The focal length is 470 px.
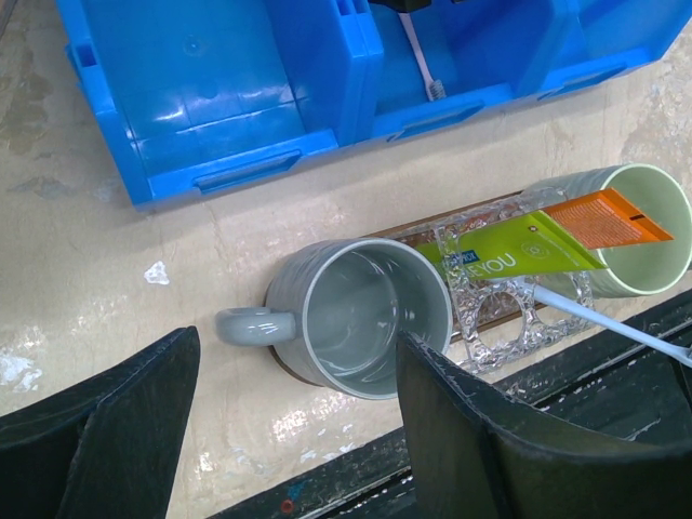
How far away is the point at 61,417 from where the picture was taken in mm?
75

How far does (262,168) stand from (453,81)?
0.206 m

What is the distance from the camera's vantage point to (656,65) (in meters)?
0.502

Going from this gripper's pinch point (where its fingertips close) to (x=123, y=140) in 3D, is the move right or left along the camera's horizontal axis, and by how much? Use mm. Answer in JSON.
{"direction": "left", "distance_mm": 101}

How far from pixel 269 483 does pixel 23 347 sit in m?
0.200

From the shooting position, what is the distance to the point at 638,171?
1.096 feet

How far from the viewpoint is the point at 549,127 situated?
45.2 centimetres

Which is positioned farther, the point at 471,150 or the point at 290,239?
the point at 471,150

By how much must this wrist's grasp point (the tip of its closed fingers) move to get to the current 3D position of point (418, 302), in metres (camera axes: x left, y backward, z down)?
(-0.062, -0.153, 0.002)

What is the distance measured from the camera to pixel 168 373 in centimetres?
11.4

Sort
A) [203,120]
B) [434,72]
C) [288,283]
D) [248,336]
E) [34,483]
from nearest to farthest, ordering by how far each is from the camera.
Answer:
[34,483], [248,336], [288,283], [203,120], [434,72]

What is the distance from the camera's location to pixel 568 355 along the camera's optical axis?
1.471 feet

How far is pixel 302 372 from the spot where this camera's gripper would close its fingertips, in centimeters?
15.4

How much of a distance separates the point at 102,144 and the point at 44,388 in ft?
0.569

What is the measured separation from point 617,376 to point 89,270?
1.559 ft

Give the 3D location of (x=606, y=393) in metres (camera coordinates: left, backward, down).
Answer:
(-0.245, -0.452, 0.126)

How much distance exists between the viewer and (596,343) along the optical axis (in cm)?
45.9

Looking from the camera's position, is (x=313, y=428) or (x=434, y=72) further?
(x=434, y=72)

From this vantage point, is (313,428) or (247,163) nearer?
(247,163)

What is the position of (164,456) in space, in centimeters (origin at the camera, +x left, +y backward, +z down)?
(4.4, -11.1, 4.8)

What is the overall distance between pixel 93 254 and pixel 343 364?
192mm

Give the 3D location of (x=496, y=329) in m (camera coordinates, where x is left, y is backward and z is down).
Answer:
(-0.095, -0.301, 0.044)

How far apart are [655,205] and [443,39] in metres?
0.219

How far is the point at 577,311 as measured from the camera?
302mm

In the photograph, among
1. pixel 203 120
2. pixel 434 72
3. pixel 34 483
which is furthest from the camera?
pixel 434 72

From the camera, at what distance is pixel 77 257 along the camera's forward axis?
0.313m

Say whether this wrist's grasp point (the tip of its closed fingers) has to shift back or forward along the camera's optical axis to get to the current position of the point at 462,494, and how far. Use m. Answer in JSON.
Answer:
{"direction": "back", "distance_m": 0.065}
